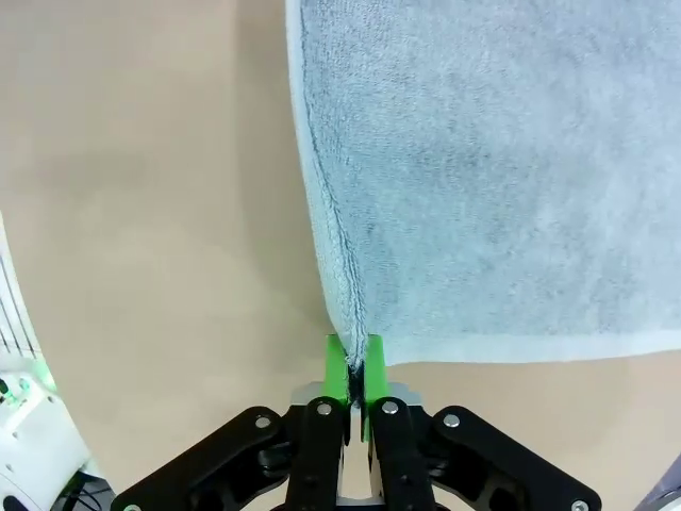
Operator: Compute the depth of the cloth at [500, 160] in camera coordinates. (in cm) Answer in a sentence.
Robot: The cloth at [500, 160] has a depth from the camera of 13.1 cm.
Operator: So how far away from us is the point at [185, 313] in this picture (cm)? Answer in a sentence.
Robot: The point at [185, 313] appears at a camera distance of 18.5 cm.
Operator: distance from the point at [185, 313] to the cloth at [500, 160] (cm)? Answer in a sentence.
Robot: From the point at [185, 313] to the cloth at [500, 160] it is 16.2 cm.
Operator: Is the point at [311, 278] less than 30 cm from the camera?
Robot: Yes
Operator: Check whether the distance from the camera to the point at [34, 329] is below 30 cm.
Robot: Yes
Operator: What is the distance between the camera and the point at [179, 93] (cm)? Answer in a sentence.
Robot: Measured from the camera, the point at [179, 93] is 14.2 cm away.
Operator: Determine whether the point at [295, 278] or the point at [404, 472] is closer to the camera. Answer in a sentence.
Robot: Weighing the point at [295, 278] against the point at [404, 472] for camera distance, the nearer is the point at [404, 472].
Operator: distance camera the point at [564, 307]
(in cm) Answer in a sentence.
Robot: The distance between the lens and the point at [564, 307] is 15.6 cm.
